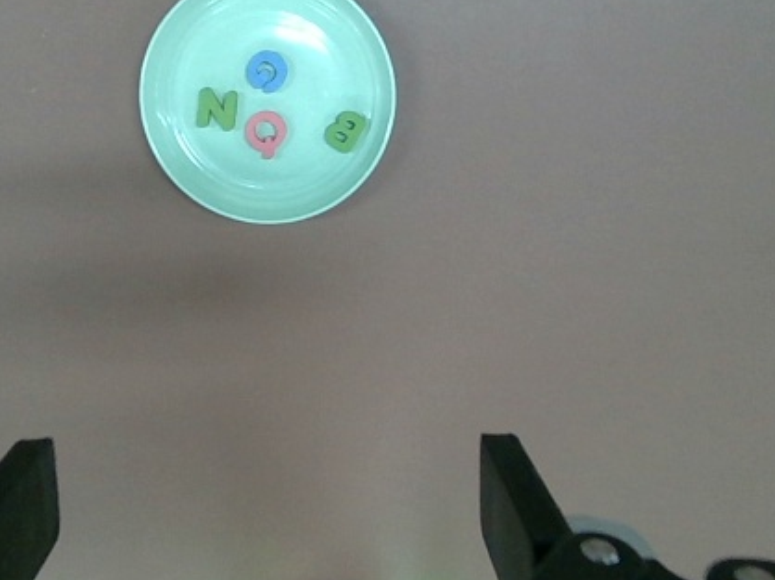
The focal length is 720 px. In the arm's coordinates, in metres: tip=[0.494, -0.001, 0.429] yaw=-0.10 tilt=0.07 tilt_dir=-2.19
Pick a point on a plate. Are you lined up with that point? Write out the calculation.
Plate: pixel (267, 91)
Going straight down, the gripper lands at: (316, 167)
Offset right in the picture ≈ -0.037 m
Offset up in the picture ≈ 0.062 m
Picture right, in the arm's axes = (cos(yaw), sin(yaw)) = (cos(-0.10), sin(-0.10)) = (0.995, -0.100)
Picture up, in the arm's axes = (-sin(yaw), cos(yaw)) = (0.100, 0.995)
Move = offset right · picture right + offset up · picture up = -0.037 · (0.995, -0.100) + 0.062 · (0.100, 0.995) = (-0.031, 0.065) m
New position = tip + move = (0.494, -0.001) + (-0.031, 0.065) = (0.463, 0.064) m
Length of the move = √((-0.031)² + 0.065²) = 0.072 m
Lined up (within 0.02 m)? 0.072 ≥ 0.02, so no
